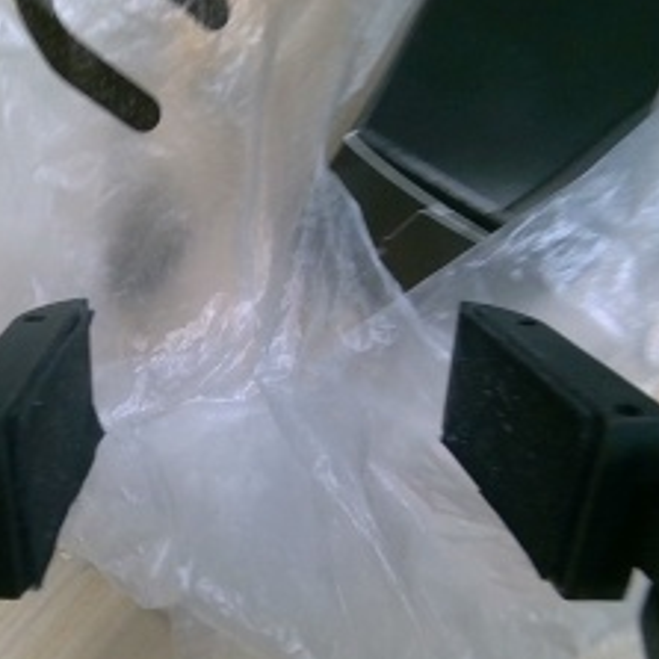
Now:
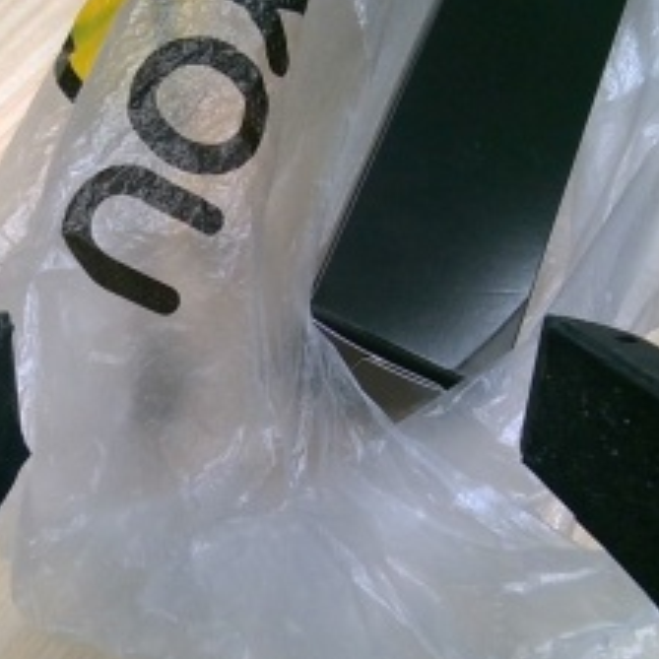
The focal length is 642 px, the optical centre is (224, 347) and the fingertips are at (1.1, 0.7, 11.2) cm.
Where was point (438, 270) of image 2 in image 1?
[510, 99]
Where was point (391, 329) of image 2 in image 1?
[448, 166]
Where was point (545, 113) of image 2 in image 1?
out of view
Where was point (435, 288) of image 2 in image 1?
[506, 120]
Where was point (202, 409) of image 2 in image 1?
[173, 263]
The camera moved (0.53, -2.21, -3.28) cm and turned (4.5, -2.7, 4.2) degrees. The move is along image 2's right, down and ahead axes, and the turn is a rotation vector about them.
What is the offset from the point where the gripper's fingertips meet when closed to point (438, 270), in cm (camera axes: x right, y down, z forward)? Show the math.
In image 1: (510, 99)
Lens distortion: small
With the camera's turn undone = (510, 99) rotated by (-4.5, 2.7, -4.2) degrees = (521, 130)
Disparity in y = 130 - 270 = -140 px
Pixels from centre = 130 - 347 = -217 px
Depth = (focal length * move down - pixels from centre * move ahead) / disparity = (642 * (-2.21) - (-217) * (-3.28)) / (-140) = (-1418.82 - 711.76) / (-140) = -2130.58 / (-140) = 15.2 cm
Right of the camera = (x - centre x) * depth / focal length = (438 - 224) * 15.2 / 642 = 5.1 cm
Down from the camera = (y - centre y) * depth / focal length = (270 - 347) * 15.2 / 642 = -1.8 cm
Offset = (right, down, depth) - fingertips = (5.1, -1.8, 15.2) - (1.1, 0.7, 11.2) = (4.0, -2.5, 4.0) cm
Between the fingers? no
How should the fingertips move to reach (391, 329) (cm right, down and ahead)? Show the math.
In image 1: (448, 166)
Lens distortion: small
With the camera's turn undone = (448, 166) rotated by (-4.5, 2.7, -4.2) degrees = (466, 200)
Disparity in y = 200 - 329 = -129 px
Pixels from centre = 200 - 347 = -147 px
Depth = (focal length * move down - pixels from centre * move ahead) / disparity = (642 * (-2.21) - (-147) * (-3.28)) / (-129) = (-1418.82 - 482.16) / (-129) = -1900.98 / (-129) = 14.7 cm
Right of the camera = (x - centre x) * depth / focal length = (391 - 224) * 14.7 / 642 = 3.8 cm
Down from the camera = (y - centre y) * depth / focal length = (329 - 347) * 14.7 / 642 = -0.4 cm
Offset = (right, down, depth) - fingertips = (3.8, -0.4, 14.7) - (1.1, 0.7, 11.2) = (2.7, -1.1, 3.5) cm
Between the fingers? no
